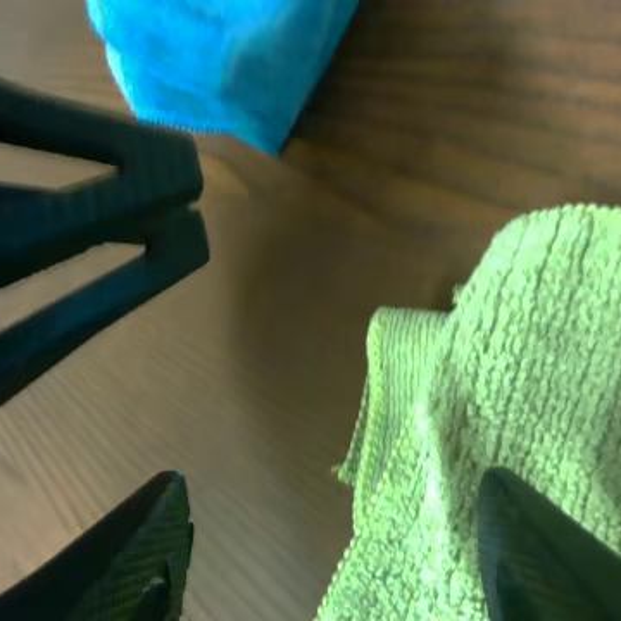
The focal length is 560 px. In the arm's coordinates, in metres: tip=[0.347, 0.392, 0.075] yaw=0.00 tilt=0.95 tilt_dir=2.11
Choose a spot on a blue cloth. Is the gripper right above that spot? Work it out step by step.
Blue cloth: pixel (218, 61)
Where the gripper would land: (495, 513)
Error right in the picture ≈ -0.091 m
Error up in the picture ≈ 0.183 m
Picture right, in the arm's axes = (cos(yaw), sin(yaw)) = (cos(0.00), sin(0.00)) = (1.000, 0.000)
Picture up, in the arm's axes = (-sin(yaw), cos(yaw)) = (0.000, 1.000)
Move = error right · picture right + error up · picture up = -0.091 · (1.000, 0.000) + 0.183 · (0.000, 1.000) = (-0.091, 0.183) m
New position = tip + move = (0.347, 0.392) + (-0.091, 0.183) = (0.256, 0.575) m
Length of the move = √((-0.091)² + 0.183²) = 0.204 m
Lined up (within 0.02 m)? 0.204 ≥ 0.02, so no
